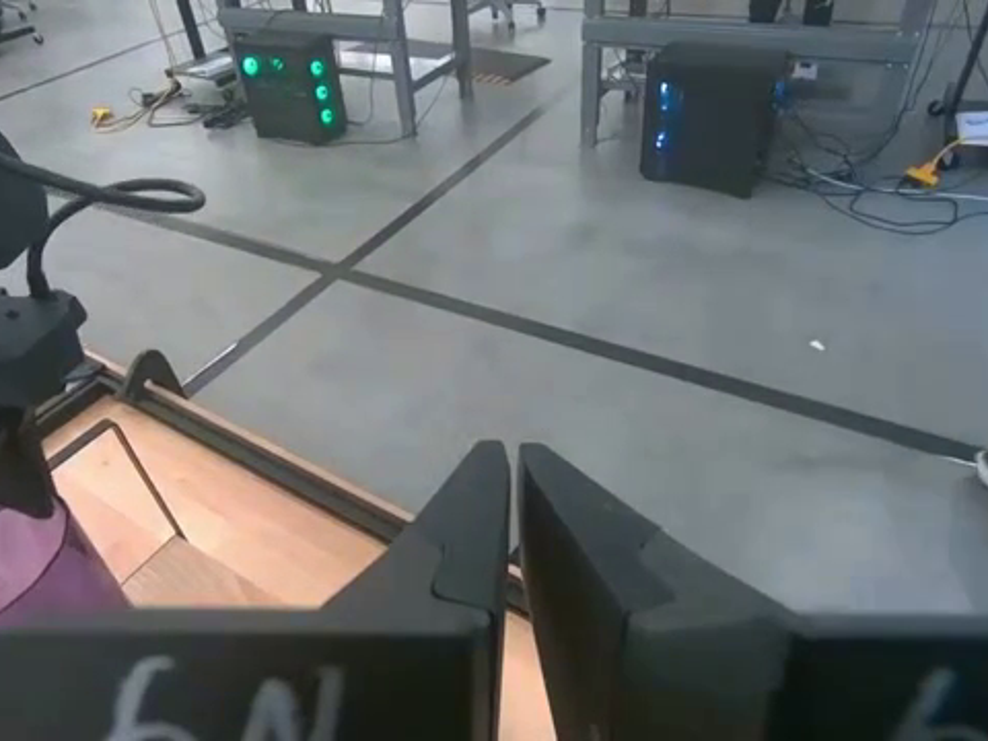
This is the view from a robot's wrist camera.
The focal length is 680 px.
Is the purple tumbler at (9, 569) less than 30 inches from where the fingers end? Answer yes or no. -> Yes.
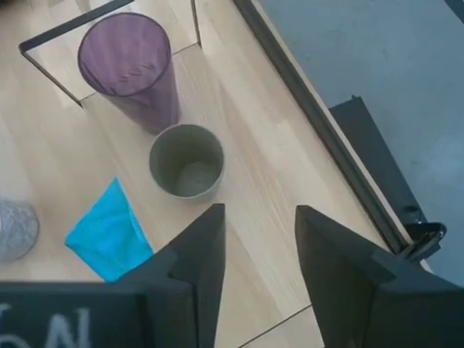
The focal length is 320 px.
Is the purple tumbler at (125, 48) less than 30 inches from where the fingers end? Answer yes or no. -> Yes.
